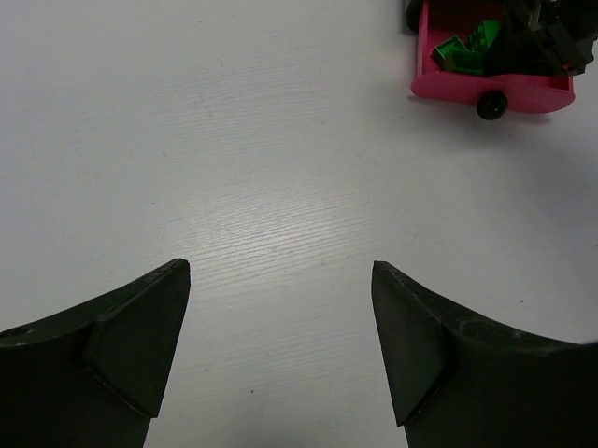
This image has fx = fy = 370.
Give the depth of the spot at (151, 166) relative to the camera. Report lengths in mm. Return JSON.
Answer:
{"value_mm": 360}
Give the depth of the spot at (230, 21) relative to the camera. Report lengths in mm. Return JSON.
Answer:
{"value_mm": 411}
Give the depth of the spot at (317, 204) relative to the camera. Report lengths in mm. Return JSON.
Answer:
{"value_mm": 368}
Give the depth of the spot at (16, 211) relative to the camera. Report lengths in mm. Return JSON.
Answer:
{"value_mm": 335}
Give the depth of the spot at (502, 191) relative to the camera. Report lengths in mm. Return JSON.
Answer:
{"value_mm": 395}
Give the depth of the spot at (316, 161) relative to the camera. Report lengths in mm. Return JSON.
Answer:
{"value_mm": 380}
